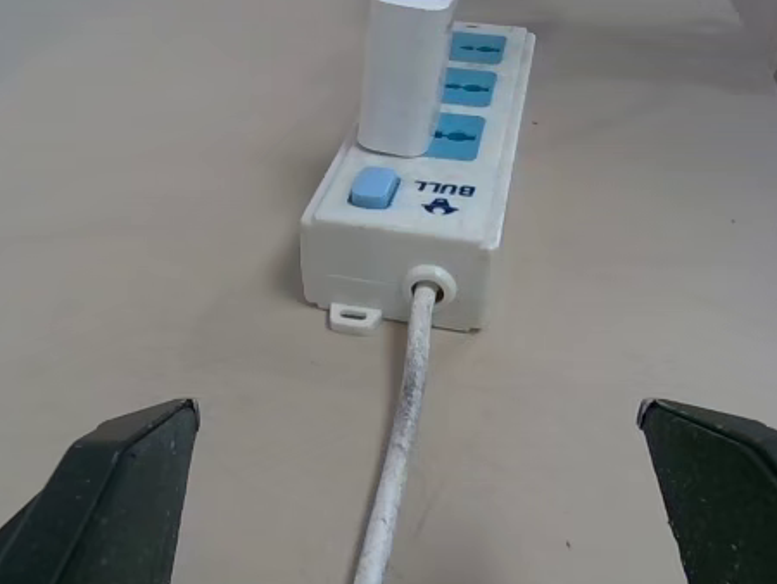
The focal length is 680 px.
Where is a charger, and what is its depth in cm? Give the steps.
Pixel: (406, 57)
Edges: (365, 53), (445, 67)
Size in pixels = sqrt((445 - 365)**2 + (67 - 53)**2) = 81 px
Real size ~ 2.3 cm
Distance from the camera = focal length * real size / size in pixels = 680 * 2.3 / 81 = 19.3 cm
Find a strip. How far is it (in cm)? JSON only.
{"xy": [406, 241], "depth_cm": 18.4}
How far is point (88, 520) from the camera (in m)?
0.065
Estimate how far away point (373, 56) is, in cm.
19.2
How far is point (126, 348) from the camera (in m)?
0.196
